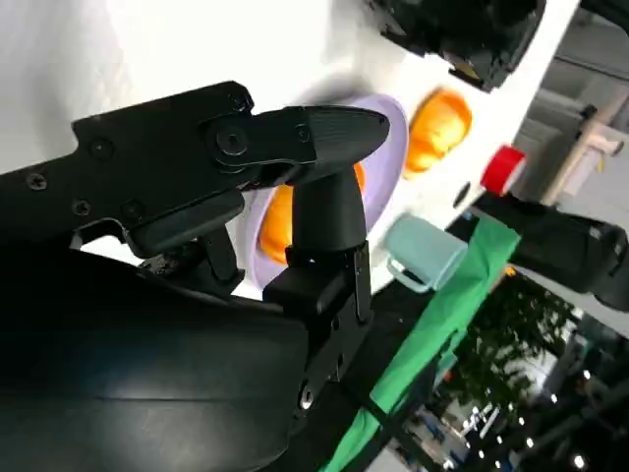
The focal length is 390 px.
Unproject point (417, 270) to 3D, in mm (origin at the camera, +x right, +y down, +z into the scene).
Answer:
(143, 44, 540)

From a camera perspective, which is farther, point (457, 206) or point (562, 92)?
point (562, 92)

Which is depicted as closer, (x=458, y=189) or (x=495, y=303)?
(x=458, y=189)

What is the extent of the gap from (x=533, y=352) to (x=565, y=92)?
9.377ft

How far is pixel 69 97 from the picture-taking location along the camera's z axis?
0.541ft

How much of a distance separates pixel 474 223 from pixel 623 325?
192.2cm

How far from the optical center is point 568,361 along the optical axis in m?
3.957

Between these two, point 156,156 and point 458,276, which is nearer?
point 156,156

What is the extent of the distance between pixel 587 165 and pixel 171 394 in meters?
2.223

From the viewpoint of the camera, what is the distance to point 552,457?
398.5 cm

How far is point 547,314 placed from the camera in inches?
150.04

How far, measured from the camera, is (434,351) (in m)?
1.042

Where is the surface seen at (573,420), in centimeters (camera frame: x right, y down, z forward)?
(264.9, 185.7, 390.4)

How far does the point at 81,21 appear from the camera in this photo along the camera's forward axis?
6.01 inches

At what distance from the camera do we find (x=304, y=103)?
27.4cm

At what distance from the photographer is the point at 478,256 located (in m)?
1.121

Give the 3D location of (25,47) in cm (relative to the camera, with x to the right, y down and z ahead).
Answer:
(-11.0, -7.3, 14.5)

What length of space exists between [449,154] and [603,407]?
178.31 inches

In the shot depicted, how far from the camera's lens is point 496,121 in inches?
25.39

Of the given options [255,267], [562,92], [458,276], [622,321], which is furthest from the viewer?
[622,321]

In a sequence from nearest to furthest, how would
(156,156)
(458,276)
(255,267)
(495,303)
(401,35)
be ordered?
1. (156,156)
2. (401,35)
3. (255,267)
4. (458,276)
5. (495,303)

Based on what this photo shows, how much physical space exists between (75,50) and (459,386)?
14.395ft
